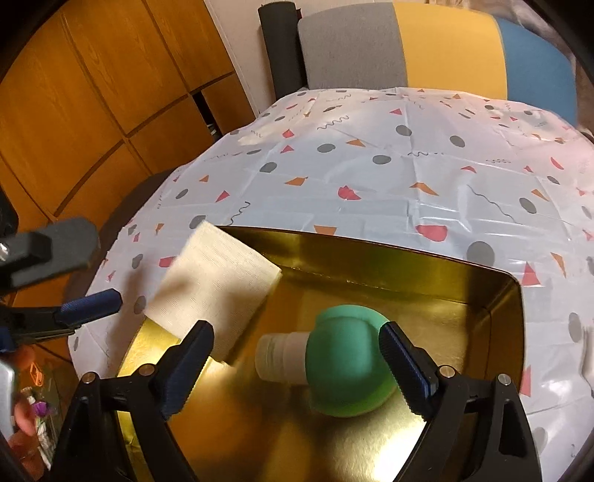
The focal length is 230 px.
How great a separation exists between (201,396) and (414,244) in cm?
24.0

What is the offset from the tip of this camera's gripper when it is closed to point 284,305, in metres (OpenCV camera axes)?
(-0.011, 0.005, 0.071)

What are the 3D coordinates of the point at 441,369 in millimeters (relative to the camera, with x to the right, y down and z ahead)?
(57, 43, 68)

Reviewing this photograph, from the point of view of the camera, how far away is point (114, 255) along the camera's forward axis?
1.237 feet

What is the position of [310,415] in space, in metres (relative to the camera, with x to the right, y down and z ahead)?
(0.011, 0.114, 0.138)

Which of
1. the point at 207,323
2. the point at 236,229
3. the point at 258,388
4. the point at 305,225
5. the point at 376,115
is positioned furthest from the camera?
the point at 376,115

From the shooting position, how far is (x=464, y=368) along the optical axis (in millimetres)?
121

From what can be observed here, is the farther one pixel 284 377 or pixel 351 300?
pixel 351 300

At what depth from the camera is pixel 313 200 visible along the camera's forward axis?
26.9 centimetres

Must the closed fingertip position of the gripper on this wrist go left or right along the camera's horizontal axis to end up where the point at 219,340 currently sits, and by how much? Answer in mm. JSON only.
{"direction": "left", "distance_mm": 66}

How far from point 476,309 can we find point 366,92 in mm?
589

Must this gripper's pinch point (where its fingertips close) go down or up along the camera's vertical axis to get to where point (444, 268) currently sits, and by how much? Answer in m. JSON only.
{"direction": "up", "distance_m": 0.030}

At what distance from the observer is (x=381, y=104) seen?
381 mm

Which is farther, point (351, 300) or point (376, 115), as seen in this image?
point (376, 115)

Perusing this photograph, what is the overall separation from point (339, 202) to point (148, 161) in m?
0.822

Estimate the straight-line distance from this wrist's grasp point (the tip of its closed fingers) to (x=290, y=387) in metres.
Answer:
0.068

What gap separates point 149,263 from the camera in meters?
0.310

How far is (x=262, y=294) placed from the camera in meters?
0.199

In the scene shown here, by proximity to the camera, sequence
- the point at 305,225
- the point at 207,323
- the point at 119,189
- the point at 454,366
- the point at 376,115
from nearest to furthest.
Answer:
the point at 207,323 → the point at 454,366 → the point at 305,225 → the point at 376,115 → the point at 119,189

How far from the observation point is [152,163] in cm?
71.0

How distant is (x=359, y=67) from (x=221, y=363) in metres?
0.908

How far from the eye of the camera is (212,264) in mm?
192

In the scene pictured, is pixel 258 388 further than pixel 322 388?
Yes

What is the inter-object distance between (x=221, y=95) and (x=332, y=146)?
97.1cm

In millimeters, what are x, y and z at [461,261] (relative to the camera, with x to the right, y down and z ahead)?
(108, 2, 119)

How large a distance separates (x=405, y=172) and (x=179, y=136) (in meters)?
0.932

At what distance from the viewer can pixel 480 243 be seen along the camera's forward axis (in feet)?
0.557
